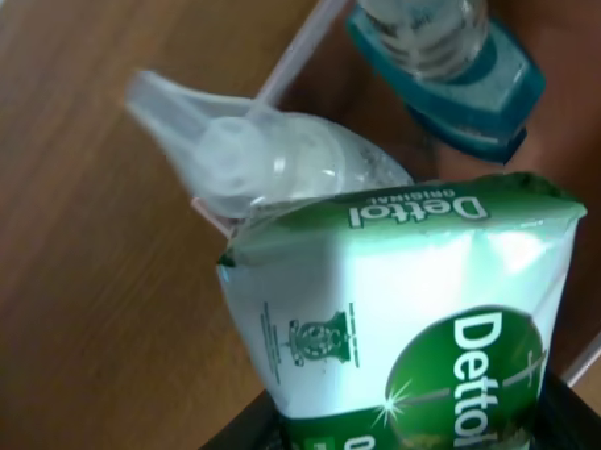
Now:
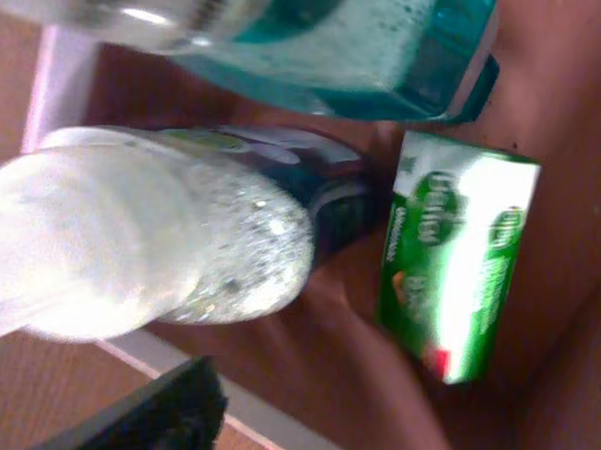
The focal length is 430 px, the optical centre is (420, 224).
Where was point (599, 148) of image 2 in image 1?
[584, 198]
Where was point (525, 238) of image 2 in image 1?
hidden
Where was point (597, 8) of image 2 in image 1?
[593, 110]
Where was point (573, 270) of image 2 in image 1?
hidden
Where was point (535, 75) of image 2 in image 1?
[548, 144]
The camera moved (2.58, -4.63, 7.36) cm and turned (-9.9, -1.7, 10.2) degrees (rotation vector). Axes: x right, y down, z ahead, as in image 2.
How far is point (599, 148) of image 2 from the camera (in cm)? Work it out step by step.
In image 1: (584, 198)
Lens distortion: small
With the camera's turn undone = (584, 198) rotated by (9.9, 1.7, -10.2) degrees = (590, 90)
Parallax in y = 90 − 148 = -58 px
Pixels from centre = 90 − 224 = -134 px
Depth = (focal length × move down − pixels from centre × move ahead) ÷ parallax = (430 × (-4.63) − (-134) × 7.36) ÷ (-58) = (-1990.9 − (-986.24)) ÷ (-58) = -1004.66 ÷ (-58) = 17.3 cm
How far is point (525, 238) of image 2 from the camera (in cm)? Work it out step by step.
In image 1: hidden, so can't triangulate
Depth ≈ 19.4 cm
